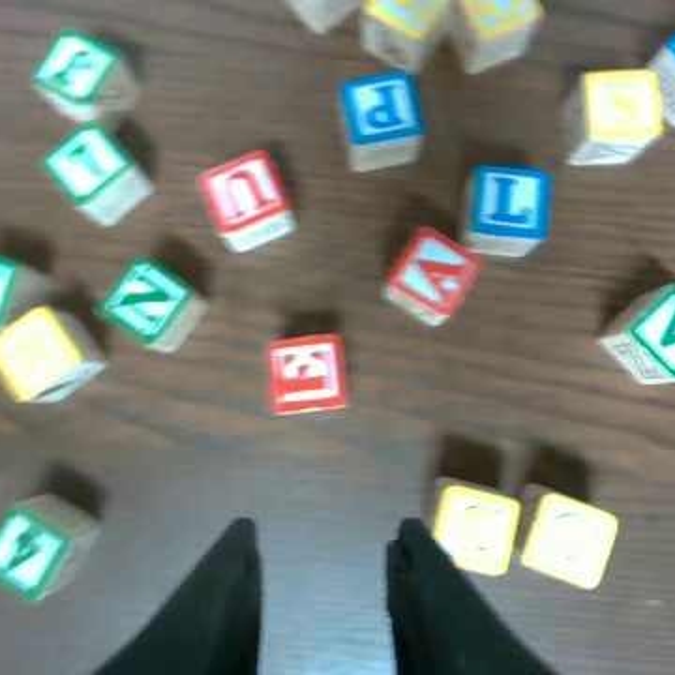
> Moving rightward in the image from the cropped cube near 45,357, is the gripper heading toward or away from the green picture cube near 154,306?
toward
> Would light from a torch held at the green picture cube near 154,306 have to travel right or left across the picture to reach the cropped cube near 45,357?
left
